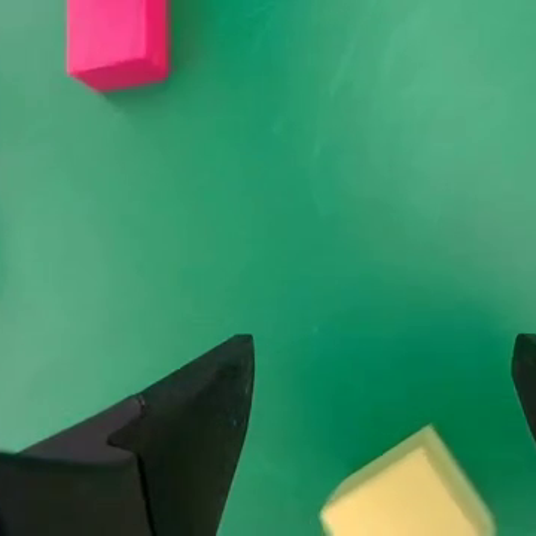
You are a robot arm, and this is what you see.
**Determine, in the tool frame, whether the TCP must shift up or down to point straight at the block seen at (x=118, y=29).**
It's up in the gripper's frame.

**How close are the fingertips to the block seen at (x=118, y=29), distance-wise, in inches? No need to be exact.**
5in in a straight line.

